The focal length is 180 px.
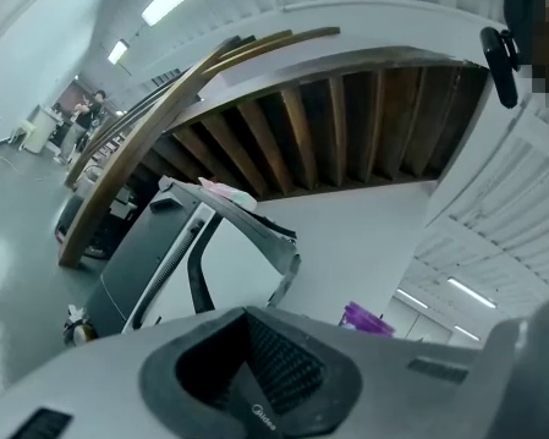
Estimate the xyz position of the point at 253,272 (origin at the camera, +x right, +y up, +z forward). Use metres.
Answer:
(-0.066, -0.175, 0.594)

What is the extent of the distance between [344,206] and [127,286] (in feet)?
6.055

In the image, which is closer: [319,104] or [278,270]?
[278,270]

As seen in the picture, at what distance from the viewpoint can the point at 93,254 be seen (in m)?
1.158

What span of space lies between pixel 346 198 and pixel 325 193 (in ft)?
0.714

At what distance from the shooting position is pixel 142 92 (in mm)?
2768

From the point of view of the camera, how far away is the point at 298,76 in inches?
33.20

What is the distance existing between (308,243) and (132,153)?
1.684 m

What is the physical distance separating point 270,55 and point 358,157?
3.511 feet

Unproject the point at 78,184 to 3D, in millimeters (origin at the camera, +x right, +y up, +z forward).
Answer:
(-1632, 303, 1017)

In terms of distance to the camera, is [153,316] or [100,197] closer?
[153,316]

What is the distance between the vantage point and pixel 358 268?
1611 millimetres

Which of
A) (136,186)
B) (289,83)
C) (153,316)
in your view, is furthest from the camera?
(136,186)

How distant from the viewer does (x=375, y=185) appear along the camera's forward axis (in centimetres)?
177.4

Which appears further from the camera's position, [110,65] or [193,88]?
[110,65]

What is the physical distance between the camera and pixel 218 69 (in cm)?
109.4

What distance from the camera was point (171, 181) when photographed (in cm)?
69.7

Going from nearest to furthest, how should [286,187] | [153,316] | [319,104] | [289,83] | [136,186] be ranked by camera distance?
[153,316] < [289,83] < [319,104] < [136,186] < [286,187]

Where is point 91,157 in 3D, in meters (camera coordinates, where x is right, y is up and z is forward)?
(-2.578, 0.909, 1.766)

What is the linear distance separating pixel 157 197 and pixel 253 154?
1.038 metres

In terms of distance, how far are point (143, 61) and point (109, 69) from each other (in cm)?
114.2

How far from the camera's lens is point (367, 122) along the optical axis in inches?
45.24

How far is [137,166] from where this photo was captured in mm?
1387
